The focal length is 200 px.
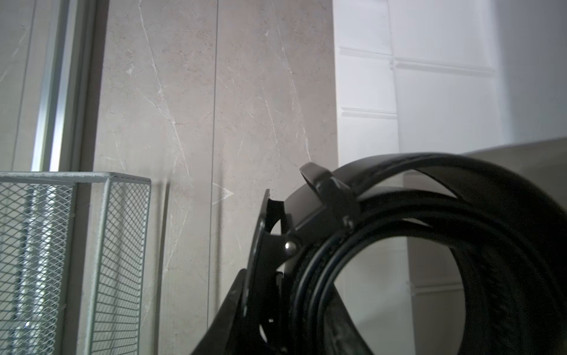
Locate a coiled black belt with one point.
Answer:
(506, 214)

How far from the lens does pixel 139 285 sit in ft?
0.895

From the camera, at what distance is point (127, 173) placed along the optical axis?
0.927 feet

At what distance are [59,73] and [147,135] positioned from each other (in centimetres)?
12.9

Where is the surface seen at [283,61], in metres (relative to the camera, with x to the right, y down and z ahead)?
(0.002, -0.174, 0.336)

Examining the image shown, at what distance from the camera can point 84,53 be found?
0.287 metres

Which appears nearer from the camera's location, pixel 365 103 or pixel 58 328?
pixel 365 103

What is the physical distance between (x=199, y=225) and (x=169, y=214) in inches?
1.72

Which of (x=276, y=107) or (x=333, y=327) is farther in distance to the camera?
(x=276, y=107)

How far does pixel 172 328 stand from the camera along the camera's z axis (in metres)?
0.274

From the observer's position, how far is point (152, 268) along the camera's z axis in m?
0.277

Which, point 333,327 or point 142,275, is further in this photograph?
point 142,275

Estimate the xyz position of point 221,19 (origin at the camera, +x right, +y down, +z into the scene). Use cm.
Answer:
(-10.2, -23.5, 32.8)

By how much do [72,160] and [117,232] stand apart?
0.106 metres

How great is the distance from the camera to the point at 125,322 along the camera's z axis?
264mm

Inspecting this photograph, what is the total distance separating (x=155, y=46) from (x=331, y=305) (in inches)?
15.46

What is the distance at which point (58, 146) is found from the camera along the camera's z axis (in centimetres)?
25.3

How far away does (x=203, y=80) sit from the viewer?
31.3 centimetres
